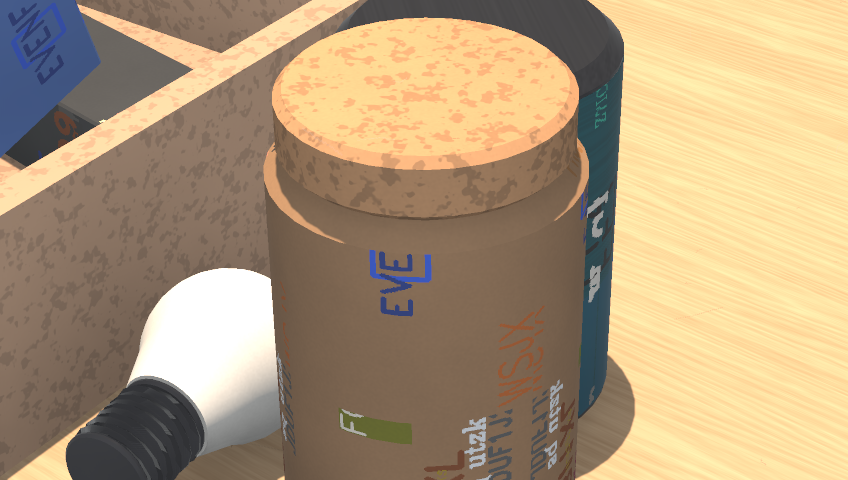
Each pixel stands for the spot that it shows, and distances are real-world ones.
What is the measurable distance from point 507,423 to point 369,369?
0.111 ft

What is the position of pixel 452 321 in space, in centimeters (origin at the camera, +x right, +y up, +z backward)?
(0.6, -1.7, -37.3)

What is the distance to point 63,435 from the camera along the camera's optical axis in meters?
0.499

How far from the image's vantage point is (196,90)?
0.507m

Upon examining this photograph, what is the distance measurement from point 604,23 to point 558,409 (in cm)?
10.9

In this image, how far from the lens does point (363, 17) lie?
0.465 m

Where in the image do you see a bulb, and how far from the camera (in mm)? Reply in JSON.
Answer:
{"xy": [189, 382], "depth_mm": 460}

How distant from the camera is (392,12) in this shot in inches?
18.39

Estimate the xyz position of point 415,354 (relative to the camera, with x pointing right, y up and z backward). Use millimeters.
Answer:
(-2, -24, -378)

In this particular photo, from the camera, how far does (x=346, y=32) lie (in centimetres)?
40.2

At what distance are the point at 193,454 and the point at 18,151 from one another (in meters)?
0.187

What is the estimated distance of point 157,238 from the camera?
50.9 cm

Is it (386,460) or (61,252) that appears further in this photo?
(61,252)

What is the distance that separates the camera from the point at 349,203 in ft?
1.198

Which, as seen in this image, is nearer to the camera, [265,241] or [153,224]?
[153,224]

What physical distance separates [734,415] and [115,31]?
25.4cm

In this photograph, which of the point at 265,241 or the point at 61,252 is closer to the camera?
the point at 61,252

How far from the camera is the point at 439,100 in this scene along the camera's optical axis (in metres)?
0.376
